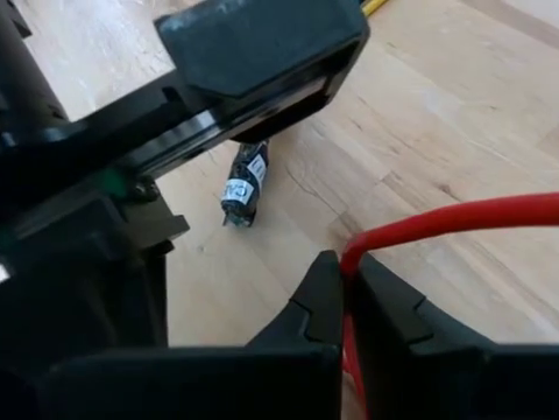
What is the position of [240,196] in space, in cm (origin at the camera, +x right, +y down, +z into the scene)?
(-1.5, -0.5, 14.6)

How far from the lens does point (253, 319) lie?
144 millimetres

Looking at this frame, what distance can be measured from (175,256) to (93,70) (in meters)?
0.156

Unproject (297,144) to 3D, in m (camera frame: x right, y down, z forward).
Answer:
(0.009, -0.030, 0.173)

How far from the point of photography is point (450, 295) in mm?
124

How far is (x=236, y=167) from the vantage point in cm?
15.2

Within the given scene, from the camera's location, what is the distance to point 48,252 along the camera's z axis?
0.073 metres

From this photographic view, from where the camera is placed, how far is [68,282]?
0.072m

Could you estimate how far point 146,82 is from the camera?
0.228m

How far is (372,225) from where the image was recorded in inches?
5.68

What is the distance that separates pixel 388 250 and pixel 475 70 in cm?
9.1

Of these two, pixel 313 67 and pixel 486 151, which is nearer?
pixel 313 67

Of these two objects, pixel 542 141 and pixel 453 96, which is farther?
pixel 453 96

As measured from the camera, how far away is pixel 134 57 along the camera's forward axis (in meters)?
0.242

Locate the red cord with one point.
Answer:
[359, 247]

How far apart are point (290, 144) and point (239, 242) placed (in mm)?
51

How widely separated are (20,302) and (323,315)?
0.178 feet

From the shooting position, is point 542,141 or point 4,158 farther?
point 542,141

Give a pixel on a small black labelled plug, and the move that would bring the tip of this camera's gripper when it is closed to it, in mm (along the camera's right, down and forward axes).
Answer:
(242, 187), offset (-33, -27, 39)
